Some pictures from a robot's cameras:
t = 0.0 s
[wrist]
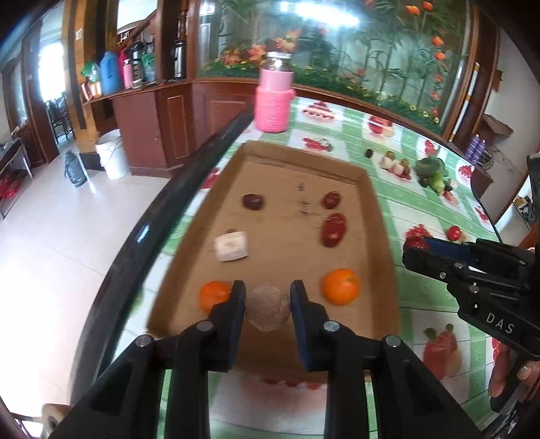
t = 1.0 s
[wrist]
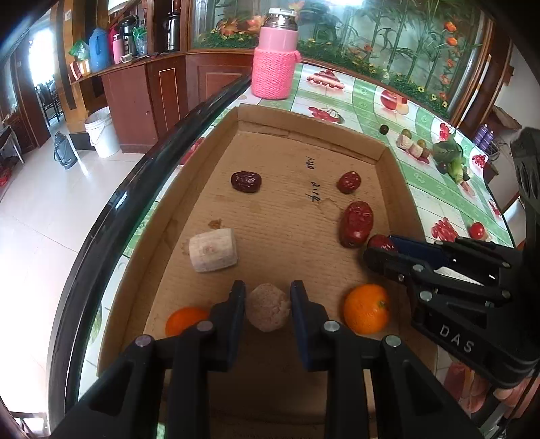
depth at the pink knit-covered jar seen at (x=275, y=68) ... 10.6 inches
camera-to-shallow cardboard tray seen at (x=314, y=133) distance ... 9.2 inches
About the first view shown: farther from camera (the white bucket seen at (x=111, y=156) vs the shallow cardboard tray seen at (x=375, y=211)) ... the white bucket
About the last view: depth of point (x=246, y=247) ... 6.1 inches
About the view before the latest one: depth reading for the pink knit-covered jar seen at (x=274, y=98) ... 14.0 inches
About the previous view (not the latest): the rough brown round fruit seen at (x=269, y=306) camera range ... 4.3 inches
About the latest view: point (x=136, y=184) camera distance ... 7.0 inches
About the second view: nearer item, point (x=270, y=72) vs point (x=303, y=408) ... point (x=303, y=408)
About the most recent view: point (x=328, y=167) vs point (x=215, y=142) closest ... point (x=215, y=142)
